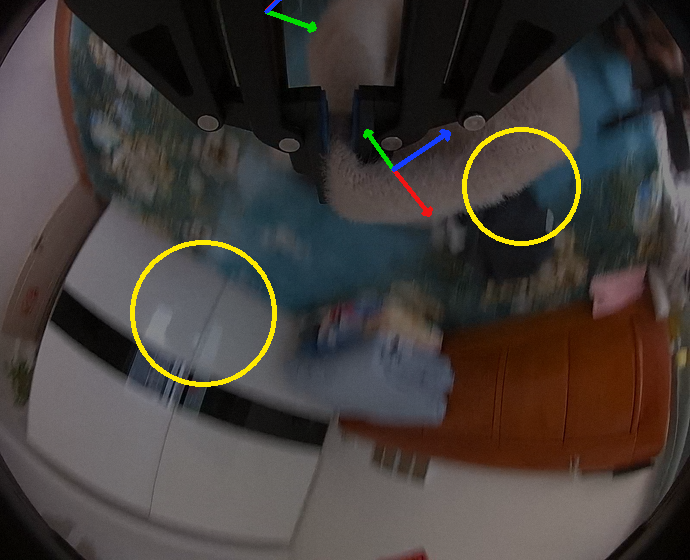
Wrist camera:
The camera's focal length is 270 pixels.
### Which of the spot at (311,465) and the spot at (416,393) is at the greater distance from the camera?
The spot at (311,465)

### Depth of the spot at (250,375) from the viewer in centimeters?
About 150.3cm

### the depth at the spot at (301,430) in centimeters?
About 156.4cm

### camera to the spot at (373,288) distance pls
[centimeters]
About 100.8cm

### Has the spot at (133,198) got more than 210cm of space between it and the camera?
No

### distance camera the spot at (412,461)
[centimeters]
About 101.7cm

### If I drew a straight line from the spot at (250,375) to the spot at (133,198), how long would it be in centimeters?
About 123.2cm

